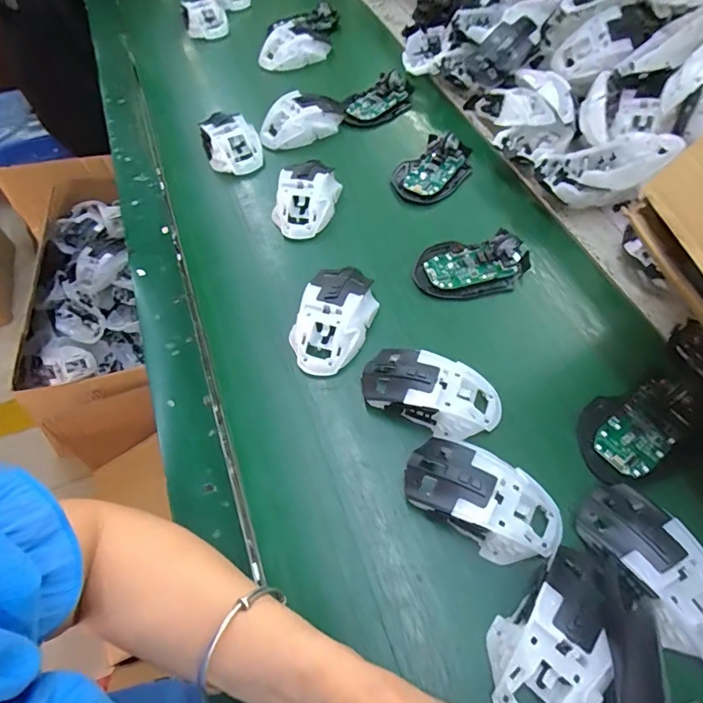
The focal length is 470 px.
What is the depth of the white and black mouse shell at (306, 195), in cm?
52.4
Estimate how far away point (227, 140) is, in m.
0.560
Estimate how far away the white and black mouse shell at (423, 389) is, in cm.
39.2
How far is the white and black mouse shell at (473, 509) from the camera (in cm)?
34.4
